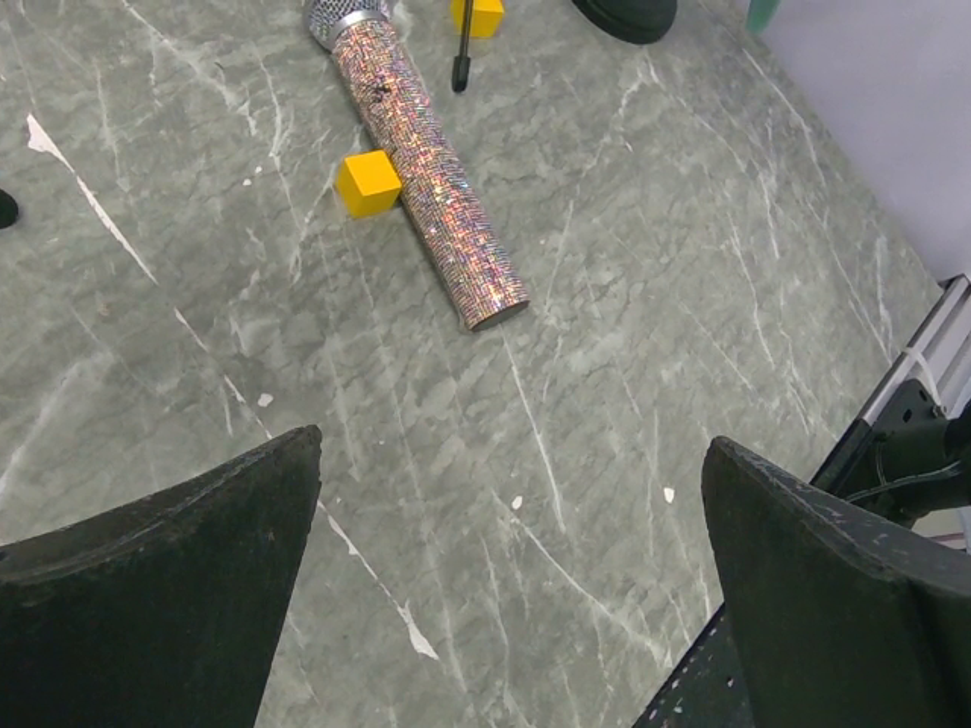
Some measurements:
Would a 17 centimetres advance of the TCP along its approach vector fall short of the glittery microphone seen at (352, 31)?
yes
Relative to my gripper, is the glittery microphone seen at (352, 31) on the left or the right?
For the glittery microphone seen at (352, 31), it's left.
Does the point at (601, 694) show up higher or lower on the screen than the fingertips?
The point at (601, 694) is lower in the shot.
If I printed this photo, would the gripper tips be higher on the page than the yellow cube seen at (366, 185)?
No.
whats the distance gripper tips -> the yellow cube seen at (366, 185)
It's 25.2 centimetres.
